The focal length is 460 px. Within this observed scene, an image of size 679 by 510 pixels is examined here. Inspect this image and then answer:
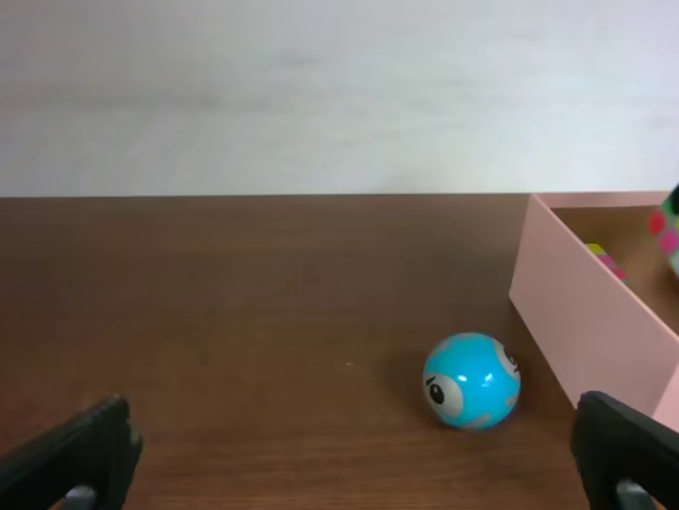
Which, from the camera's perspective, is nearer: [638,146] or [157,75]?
[157,75]

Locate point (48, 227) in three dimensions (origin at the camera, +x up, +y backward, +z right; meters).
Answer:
(0.032, -0.545, -0.337)

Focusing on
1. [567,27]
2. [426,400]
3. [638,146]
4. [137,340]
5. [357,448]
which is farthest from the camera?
[638,146]

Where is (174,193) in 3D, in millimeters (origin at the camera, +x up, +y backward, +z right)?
(83, -627, -221)

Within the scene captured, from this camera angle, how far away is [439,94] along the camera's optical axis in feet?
1.85

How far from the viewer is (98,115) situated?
57.5 cm

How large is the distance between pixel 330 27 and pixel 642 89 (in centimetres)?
39.8

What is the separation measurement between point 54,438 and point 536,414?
0.973 feet

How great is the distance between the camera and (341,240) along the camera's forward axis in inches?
20.10

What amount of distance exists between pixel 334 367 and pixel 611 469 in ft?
0.89

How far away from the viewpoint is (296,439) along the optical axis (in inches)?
11.29

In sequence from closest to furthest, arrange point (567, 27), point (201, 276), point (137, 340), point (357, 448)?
point (357, 448) → point (137, 340) → point (201, 276) → point (567, 27)

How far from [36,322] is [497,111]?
1.783 feet

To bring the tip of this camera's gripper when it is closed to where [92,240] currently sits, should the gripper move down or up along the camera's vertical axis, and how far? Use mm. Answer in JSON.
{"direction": "up", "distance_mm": 50}

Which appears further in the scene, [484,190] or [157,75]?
[484,190]

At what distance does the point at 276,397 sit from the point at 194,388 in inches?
2.32

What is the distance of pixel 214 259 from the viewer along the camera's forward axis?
18.79 inches

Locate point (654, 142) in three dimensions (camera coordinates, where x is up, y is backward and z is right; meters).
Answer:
(0.151, -0.591, 0.421)

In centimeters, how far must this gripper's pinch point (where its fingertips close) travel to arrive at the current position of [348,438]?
20.8

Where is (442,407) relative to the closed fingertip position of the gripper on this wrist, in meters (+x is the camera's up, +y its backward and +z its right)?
(-0.057, -0.177, 0.058)

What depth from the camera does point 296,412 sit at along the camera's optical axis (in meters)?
0.30

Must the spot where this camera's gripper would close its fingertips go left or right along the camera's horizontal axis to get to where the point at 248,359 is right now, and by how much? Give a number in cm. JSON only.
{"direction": "left", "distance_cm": 7.2}

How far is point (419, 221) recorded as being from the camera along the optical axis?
0.55 meters

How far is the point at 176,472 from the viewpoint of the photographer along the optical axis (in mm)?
269

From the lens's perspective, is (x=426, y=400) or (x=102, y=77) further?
(x=102, y=77)

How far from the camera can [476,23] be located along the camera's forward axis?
0.52m

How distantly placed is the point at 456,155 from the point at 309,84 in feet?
0.69
